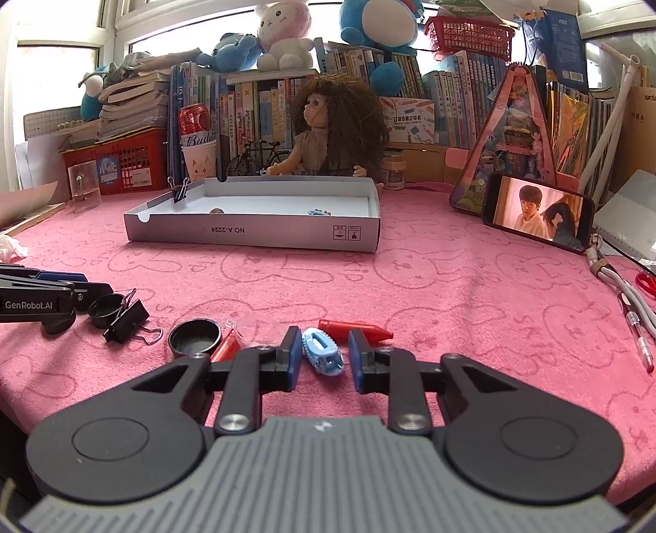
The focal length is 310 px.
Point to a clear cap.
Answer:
(254, 330)

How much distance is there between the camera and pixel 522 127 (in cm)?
34.7

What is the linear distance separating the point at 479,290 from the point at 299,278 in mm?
151

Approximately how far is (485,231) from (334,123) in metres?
0.30

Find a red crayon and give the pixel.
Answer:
[370,333]

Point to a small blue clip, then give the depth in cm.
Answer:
(322, 356), 13.9 cm

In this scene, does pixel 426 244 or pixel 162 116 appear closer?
pixel 426 244

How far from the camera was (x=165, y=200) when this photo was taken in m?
0.41

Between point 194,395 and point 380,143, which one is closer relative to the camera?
point 194,395

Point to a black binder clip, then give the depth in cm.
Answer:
(125, 320), 16.9 cm

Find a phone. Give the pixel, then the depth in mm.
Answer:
(537, 215), 341 mm

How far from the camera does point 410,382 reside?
0.244ft

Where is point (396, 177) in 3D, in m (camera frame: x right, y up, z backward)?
(0.137, 0.160, -0.556)

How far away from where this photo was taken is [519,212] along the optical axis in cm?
35.8

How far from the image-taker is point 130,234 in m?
0.32

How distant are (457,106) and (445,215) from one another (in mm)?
302

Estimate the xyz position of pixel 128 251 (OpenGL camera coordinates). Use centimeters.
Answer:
(-22.5, 1.1, -29.8)

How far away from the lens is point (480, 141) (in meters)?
0.38

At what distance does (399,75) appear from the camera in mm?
537

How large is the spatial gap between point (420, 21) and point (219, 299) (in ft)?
2.68

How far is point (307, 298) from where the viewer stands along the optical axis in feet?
0.74

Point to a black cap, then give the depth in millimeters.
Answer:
[195,336], 172 millimeters

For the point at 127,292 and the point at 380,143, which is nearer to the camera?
the point at 127,292
